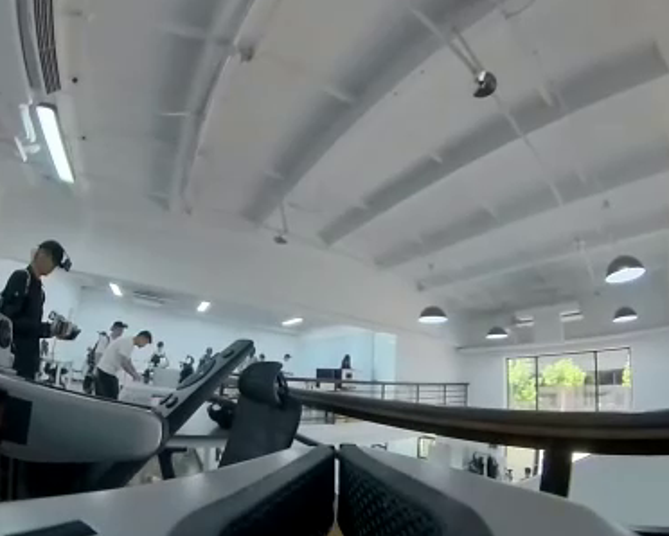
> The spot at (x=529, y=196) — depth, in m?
Close to 3.594 metres.
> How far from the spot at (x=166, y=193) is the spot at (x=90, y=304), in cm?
Roughly 295.2 centimetres in a straight line.
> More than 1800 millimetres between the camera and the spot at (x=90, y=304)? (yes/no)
Yes.
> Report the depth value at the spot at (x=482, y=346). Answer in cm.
It's 538.1 centimetres away.
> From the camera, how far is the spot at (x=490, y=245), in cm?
It's about 460.2 centimetres away.
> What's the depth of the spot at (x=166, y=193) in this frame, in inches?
Looks like 146.7 inches.
